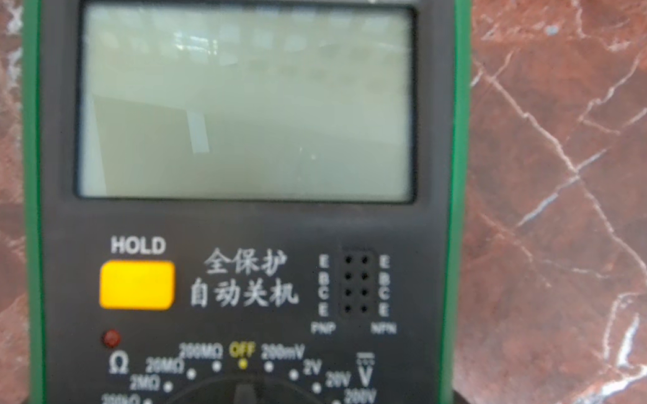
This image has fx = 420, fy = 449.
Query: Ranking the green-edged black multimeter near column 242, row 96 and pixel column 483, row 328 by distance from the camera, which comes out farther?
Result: pixel column 483, row 328
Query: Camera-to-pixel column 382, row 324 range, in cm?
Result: 8.1 cm
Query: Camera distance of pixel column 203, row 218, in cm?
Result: 7.2 cm
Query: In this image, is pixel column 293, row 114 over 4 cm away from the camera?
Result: yes
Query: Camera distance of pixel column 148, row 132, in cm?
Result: 7.2 cm
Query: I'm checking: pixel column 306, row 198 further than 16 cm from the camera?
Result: no
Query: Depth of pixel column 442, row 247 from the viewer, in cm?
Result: 8.4 cm
